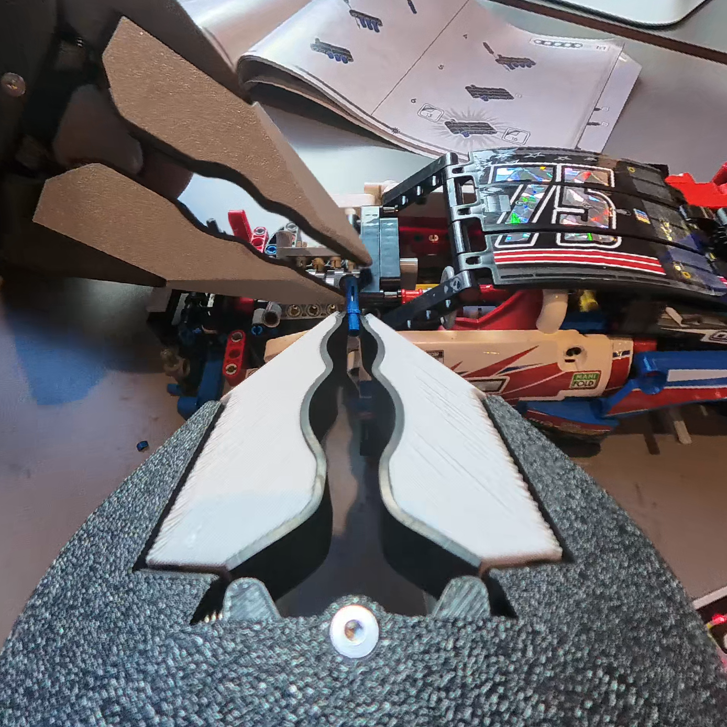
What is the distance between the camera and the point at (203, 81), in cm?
Approximately 12.7 cm.
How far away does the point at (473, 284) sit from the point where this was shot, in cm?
Roughly 14.1 cm from the viewpoint.
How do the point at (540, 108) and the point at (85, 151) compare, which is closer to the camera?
The point at (85, 151), by the look of it.
